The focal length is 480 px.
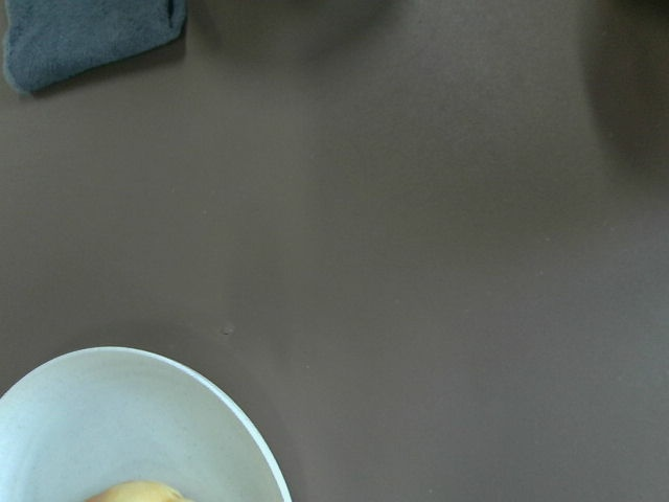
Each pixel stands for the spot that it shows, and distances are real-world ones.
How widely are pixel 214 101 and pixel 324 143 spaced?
73 mm

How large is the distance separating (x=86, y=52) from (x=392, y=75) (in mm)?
189

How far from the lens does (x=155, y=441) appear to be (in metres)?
0.263

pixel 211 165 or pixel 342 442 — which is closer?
pixel 342 442

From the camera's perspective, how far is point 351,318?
0.807 feet

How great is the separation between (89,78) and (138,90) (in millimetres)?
39

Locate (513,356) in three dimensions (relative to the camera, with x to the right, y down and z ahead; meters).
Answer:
(0.083, 0.050, 0.224)

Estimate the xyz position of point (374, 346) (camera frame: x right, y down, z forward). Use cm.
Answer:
(1.9, 4.9, 24.1)

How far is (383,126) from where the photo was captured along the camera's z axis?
0.253 meters

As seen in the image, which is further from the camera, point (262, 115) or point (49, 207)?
point (49, 207)

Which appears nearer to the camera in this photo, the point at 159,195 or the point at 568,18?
the point at 568,18

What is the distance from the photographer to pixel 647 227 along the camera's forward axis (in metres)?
0.217

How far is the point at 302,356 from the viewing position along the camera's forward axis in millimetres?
250

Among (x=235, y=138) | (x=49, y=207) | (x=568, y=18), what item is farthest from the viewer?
(x=49, y=207)

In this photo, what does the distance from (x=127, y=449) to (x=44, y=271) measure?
0.121m

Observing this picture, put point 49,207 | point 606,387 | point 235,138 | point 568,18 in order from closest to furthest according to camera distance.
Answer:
point 606,387 → point 568,18 → point 235,138 → point 49,207

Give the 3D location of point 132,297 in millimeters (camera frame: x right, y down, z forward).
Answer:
(-118, 28, 281)

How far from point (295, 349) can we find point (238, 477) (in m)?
0.069

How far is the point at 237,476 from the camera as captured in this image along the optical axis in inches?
9.57

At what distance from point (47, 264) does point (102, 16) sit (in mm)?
157

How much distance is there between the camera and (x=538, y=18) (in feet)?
0.785

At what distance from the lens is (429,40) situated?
252 mm

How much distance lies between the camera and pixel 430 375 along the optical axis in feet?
0.765
